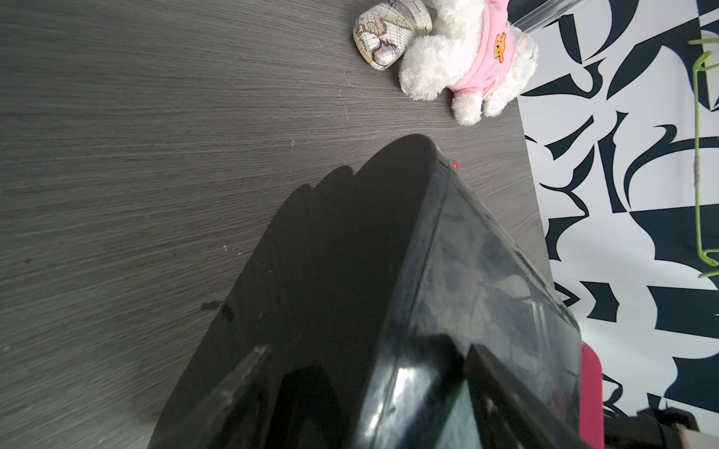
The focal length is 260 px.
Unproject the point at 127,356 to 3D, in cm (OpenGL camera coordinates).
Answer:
(-15.3, -8.1, -17.5)

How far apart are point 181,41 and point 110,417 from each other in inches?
10.15

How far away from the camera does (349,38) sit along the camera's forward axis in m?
0.319

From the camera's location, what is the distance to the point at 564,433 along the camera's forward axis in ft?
0.187

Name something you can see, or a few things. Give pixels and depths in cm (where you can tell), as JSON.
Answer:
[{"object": "black drawer cabinet", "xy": [348, 274]}, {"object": "white plush toy", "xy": [468, 55], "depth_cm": 36.1}]

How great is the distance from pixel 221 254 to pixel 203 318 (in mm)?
46

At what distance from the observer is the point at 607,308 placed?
0.659 meters

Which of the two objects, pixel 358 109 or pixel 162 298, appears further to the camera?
pixel 358 109

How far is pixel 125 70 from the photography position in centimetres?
18.8

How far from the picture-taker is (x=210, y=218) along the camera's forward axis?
0.692ft

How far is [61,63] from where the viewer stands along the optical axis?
169 millimetres

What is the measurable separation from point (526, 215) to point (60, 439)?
0.741 meters

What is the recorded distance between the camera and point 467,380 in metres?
0.087

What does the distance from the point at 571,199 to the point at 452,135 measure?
1.501 ft

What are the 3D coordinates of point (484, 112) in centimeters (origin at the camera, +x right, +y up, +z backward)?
(25.5, 21.2, -50.9)

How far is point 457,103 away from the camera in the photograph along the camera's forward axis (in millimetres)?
425

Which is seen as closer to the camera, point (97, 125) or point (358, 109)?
point (97, 125)

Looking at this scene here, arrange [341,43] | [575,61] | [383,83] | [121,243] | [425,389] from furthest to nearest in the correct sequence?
1. [575,61]
2. [383,83]
3. [341,43]
4. [121,243]
5. [425,389]
